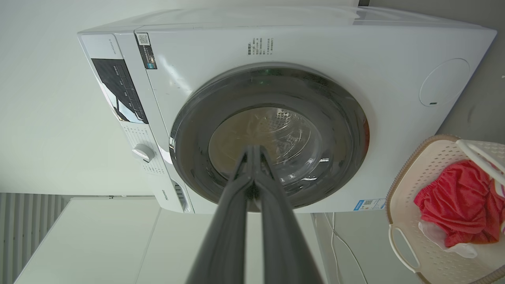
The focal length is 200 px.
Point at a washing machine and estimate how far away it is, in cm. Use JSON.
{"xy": [325, 83], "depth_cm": 36.3}
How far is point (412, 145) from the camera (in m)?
0.523
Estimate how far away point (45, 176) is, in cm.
136.6
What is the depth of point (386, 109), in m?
0.449
